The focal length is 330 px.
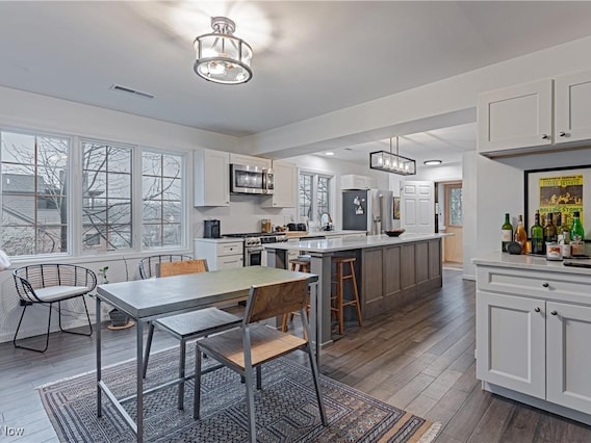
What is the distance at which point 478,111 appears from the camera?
2609 mm

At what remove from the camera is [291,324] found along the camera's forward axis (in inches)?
148

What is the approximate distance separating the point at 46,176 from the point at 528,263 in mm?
4669

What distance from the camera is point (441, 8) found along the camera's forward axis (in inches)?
82.5

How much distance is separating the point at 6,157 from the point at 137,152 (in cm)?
132

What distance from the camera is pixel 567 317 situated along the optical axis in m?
2.00

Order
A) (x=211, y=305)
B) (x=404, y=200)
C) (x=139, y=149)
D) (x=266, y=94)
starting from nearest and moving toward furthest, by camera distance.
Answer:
(x=211, y=305) < (x=266, y=94) < (x=139, y=149) < (x=404, y=200)

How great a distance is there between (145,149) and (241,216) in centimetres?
174

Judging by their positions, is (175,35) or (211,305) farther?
(175,35)

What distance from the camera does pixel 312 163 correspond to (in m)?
6.73

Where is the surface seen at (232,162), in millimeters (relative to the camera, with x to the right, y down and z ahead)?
(-940, -879, 5009)

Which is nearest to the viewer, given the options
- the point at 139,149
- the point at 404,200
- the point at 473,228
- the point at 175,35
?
the point at 175,35

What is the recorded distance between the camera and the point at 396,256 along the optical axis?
457 cm

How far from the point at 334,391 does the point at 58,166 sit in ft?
12.5

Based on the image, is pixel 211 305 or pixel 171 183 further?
pixel 171 183

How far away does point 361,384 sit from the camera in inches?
97.4

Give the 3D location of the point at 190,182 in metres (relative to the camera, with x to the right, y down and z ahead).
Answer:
(-1.52, -0.57, 4.89)

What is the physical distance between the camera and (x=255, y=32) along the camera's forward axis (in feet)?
7.79

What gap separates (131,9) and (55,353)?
2.98 metres

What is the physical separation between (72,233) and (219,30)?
3006mm

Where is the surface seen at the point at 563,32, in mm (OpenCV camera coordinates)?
(1890, -1332, 2341)

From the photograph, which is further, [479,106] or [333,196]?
[333,196]

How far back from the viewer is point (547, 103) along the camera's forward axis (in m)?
2.29
